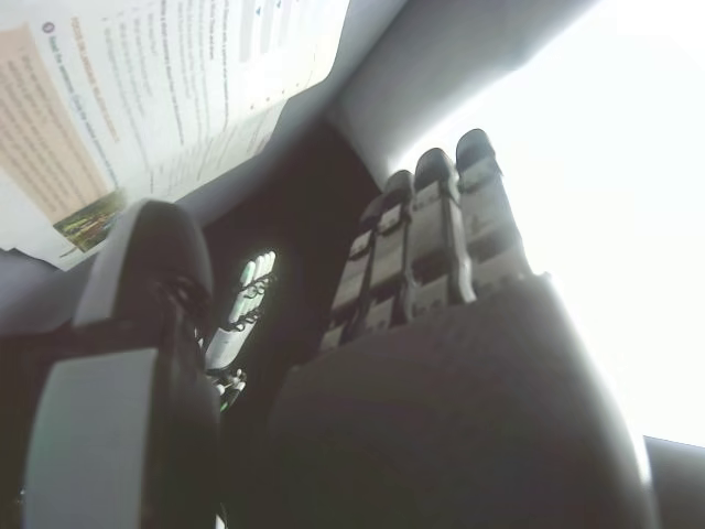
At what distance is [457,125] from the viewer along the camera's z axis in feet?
1.626
